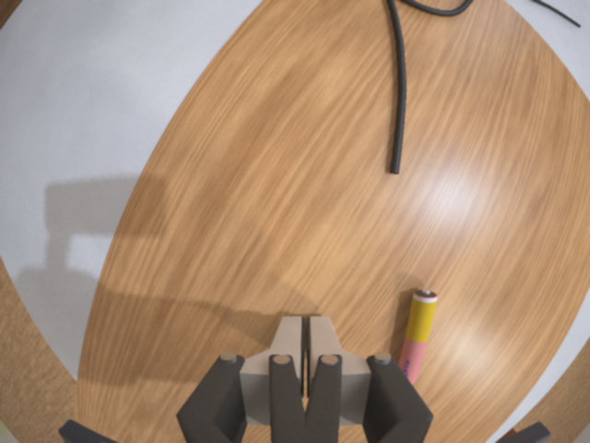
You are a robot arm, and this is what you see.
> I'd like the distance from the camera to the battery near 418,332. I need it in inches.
3.7 inches
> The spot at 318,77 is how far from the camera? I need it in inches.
3.8 inches
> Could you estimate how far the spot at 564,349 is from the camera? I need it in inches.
4.3 inches
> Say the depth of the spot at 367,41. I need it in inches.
3.7 inches
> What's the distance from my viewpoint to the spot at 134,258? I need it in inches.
4.0 inches
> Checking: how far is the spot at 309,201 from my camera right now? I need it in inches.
3.9 inches
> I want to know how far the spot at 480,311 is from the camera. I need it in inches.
4.1 inches
